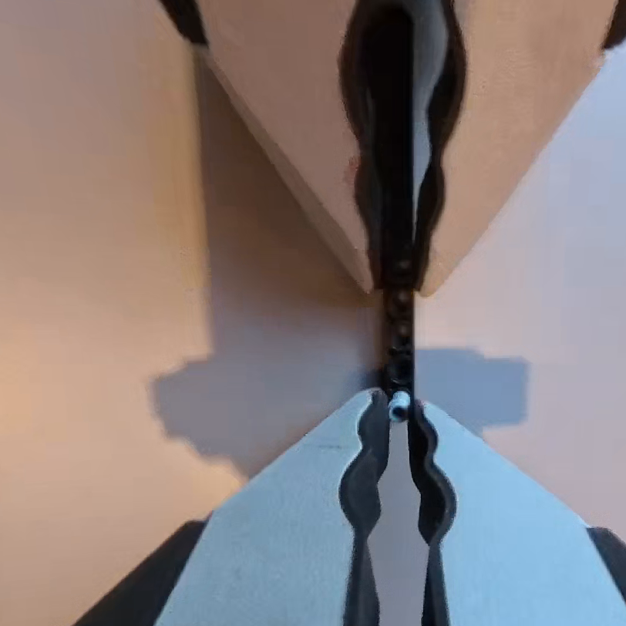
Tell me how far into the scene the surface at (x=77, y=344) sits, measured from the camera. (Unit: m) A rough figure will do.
~0.16 meters.
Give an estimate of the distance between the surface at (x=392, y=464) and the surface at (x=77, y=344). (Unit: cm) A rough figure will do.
~8 centimeters.
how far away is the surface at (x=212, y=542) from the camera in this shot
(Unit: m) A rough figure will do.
~0.09 meters.
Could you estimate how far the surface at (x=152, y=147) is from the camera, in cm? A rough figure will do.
~16 centimeters.
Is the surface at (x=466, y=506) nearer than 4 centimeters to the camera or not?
No.
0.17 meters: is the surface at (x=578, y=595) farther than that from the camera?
No.
